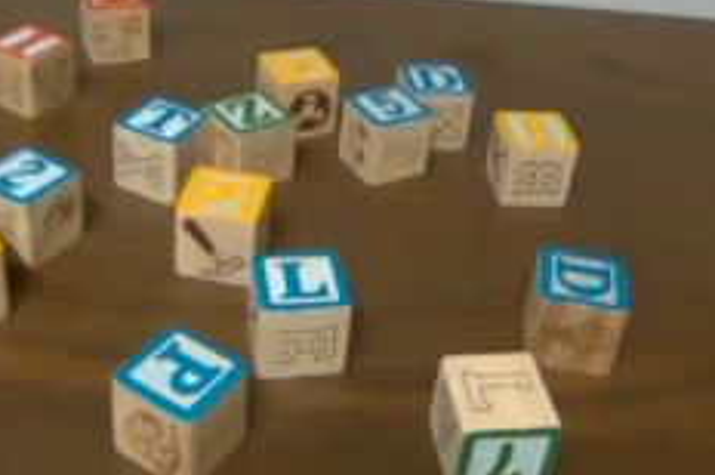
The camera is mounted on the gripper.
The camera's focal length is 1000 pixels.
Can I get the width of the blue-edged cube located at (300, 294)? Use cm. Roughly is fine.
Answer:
3 centimetres
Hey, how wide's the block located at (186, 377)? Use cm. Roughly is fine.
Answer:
4 centimetres
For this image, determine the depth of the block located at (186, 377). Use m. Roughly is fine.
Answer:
0.29 metres
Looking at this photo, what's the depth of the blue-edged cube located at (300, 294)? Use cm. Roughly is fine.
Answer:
32 centimetres
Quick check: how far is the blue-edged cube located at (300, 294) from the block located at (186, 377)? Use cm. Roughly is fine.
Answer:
5 centimetres
